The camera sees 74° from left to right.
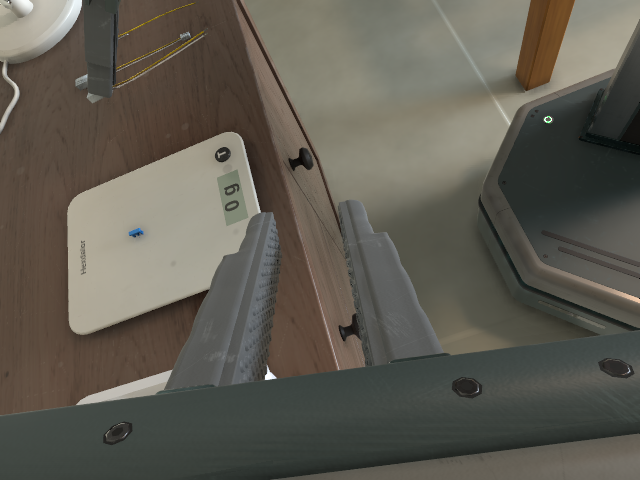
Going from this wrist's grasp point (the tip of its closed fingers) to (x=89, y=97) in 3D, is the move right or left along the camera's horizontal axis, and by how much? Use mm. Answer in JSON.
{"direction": "left", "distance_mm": 267}

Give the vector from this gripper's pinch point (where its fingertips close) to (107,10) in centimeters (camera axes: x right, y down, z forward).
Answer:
(-18.1, -19.6, 16.6)

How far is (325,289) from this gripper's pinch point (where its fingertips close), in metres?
0.316

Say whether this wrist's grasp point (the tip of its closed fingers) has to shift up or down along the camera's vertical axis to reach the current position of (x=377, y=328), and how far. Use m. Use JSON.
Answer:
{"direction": "down", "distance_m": 0.027}

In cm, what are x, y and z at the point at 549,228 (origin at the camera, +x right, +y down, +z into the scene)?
(47.6, -2.4, 88.6)

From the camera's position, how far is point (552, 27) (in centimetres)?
110.0

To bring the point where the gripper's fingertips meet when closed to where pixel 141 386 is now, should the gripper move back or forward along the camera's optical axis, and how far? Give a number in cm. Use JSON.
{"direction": "forward", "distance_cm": 12.7}

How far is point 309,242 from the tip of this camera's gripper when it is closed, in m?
0.322

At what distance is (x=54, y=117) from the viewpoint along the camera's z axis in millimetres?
584

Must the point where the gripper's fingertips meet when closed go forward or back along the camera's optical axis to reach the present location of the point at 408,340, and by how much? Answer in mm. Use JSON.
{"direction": "back", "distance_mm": 109}

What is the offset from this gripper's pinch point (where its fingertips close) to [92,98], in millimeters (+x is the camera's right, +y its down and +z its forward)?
(-264, -162, 297)

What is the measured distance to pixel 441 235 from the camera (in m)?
1.211

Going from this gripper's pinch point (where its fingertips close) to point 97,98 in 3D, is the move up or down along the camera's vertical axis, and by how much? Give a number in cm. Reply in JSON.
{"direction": "up", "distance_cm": 16.2}

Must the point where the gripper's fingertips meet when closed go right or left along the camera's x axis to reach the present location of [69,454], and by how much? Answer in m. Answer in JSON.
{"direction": "left", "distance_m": 0.035}

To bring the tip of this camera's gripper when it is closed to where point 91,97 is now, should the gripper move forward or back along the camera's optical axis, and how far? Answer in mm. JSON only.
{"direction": "forward", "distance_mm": 296}

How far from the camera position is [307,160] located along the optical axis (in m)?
0.608

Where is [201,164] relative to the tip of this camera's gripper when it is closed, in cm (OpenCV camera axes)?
(-12.2, -7.6, 25.2)
